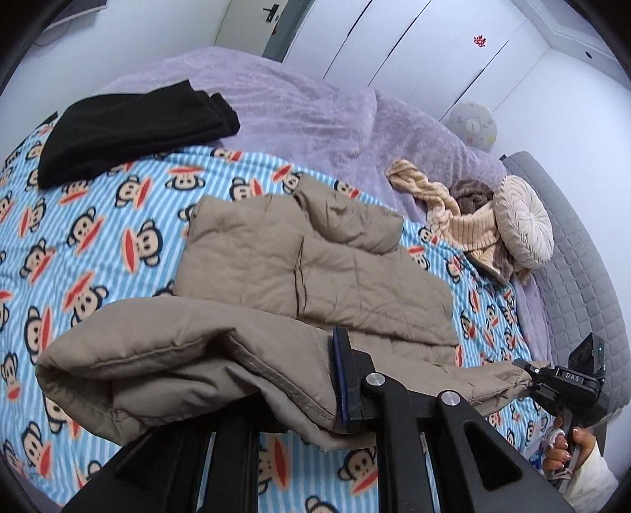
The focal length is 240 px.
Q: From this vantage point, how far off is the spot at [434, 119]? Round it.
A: 76 cm.
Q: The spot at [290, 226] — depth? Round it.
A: 39 cm.
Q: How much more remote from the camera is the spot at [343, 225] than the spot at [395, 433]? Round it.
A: 39 cm.
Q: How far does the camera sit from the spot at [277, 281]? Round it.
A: 34 cm.
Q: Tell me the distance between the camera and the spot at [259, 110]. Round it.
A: 61 cm.
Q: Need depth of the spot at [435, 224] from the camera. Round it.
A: 68 cm.
